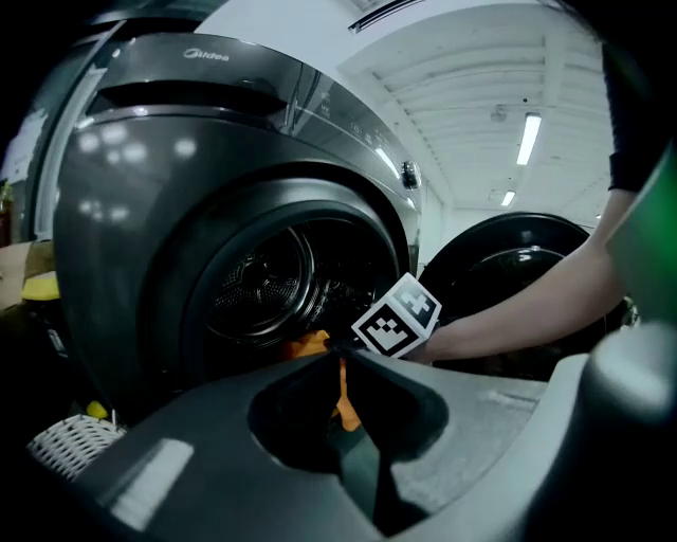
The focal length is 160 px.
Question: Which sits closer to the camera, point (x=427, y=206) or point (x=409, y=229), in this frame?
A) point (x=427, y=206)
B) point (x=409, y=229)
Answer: B

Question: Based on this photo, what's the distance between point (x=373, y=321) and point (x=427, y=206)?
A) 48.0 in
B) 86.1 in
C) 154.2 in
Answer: C

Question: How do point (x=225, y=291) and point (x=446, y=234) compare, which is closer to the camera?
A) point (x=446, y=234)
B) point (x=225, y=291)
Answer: B

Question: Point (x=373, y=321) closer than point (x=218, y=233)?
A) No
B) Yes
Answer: A

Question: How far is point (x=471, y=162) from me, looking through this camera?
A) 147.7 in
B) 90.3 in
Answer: B

